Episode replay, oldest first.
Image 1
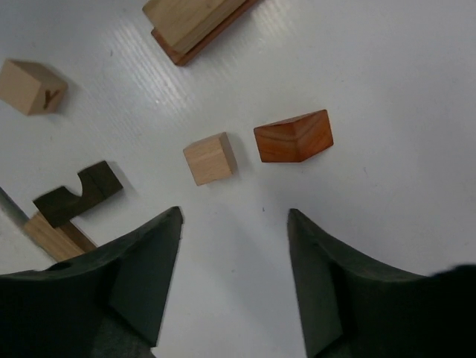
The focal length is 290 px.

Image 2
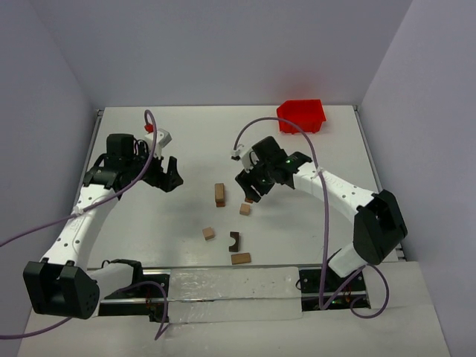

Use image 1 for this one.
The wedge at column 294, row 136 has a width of 0.031 metres.
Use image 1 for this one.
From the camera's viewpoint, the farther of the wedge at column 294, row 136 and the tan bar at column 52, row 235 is the tan bar.
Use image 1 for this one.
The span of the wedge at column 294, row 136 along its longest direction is 0.059 metres.
